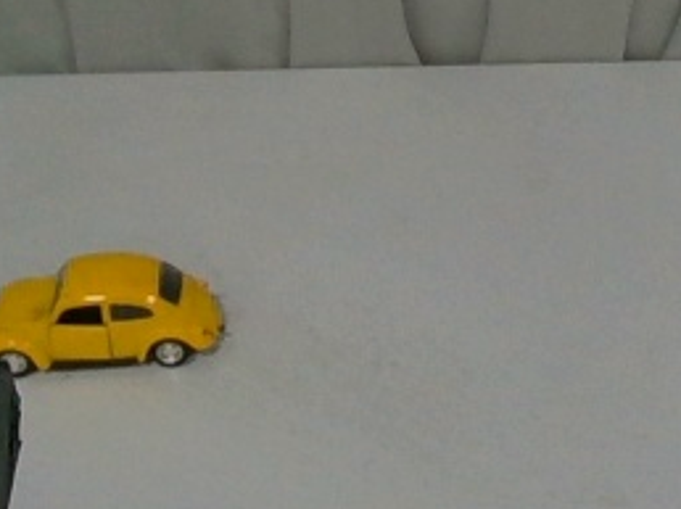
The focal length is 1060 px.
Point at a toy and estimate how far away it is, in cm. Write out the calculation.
Pixel: (117, 309)
Endpoints: (99, 253), (106, 361)
Span in the image = sqrt((106 - 99)**2 + (361 - 253)**2) = 108 px
Physical span ~ 4.6 cm
Distance = focal length * physical span / span in the image = 1060 * 4.6 / 108 = 45.1 cm
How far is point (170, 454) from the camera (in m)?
0.43
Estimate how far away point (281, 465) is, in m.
0.42
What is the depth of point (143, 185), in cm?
60.5
